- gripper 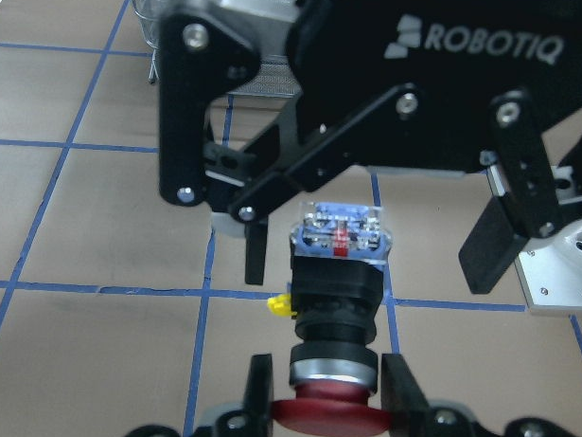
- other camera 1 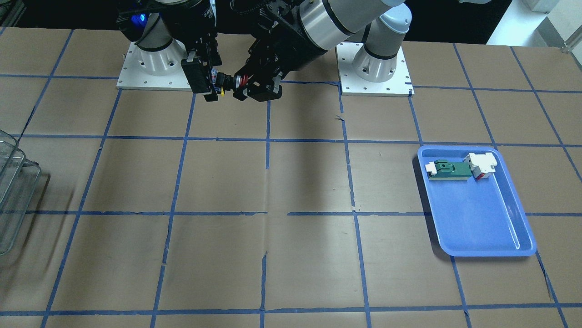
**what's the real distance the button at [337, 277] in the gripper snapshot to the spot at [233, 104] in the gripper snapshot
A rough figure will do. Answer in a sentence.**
A string stretched from the button at [337, 277] in the gripper snapshot to the spot at [233, 104] in the gripper snapshot would measure 653 mm.

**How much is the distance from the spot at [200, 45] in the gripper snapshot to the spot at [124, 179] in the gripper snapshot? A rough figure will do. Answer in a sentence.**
The distance from the spot at [200, 45] in the gripper snapshot to the spot at [124, 179] in the gripper snapshot is 602 mm.

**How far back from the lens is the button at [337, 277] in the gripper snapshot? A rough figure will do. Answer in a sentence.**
The distance between the lens and the button at [337, 277] in the gripper snapshot is 156 mm.

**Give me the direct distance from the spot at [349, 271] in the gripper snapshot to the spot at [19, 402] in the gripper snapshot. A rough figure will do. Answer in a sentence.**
The spot at [349, 271] in the gripper snapshot and the spot at [19, 402] in the gripper snapshot sit about 479 mm from each other.

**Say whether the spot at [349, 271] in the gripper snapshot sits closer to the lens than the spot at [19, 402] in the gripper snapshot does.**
Yes.

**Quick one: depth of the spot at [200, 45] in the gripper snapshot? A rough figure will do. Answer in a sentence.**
In camera coordinates, the spot at [200, 45] in the gripper snapshot has a depth of 94 mm.

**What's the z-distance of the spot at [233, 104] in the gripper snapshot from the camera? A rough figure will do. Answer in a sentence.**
The spot at [233, 104] in the gripper snapshot sits 760 mm from the camera.

